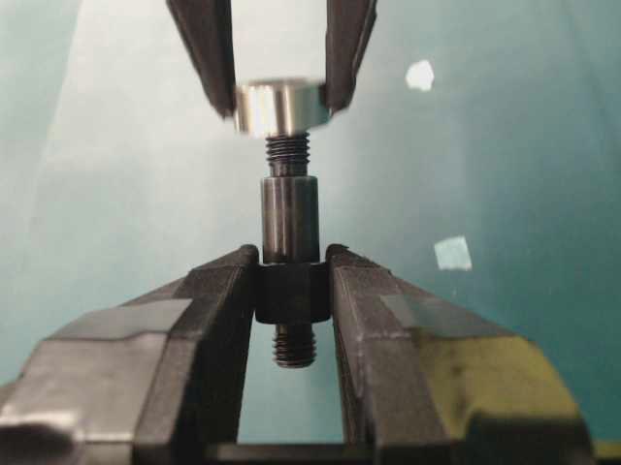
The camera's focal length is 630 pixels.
How far away from the viewer does the spot at [483, 302] sit?
Options: 0.33m | 0.21m | 0.14m
0.21m
How much larger is the depth of the spot at [598, 302] than that of the spot at [308, 196]?
Options: 0.24m | 0.53m | 0.05m | 0.11m
0.05m
Which is farther out, the spot at [310, 43] or the spot at [466, 201]?
Options: the spot at [466, 201] | the spot at [310, 43]
the spot at [310, 43]
What's the camera depth reading for the spot at [484, 373]?
Options: 0.07m | 0.14m
0.07m
Where along the depth axis is the spot at [139, 77], counting from the camera?
Options: 0.31m | 0.67m
0.31m
How much is the distance from the spot at [310, 43] to the spot at [139, 77]?
Options: 0.14m | 0.09m
0.09m
how far the spot at [598, 302] from the spot at [308, 196]
Options: 0.06m | 0.11m
0.11m
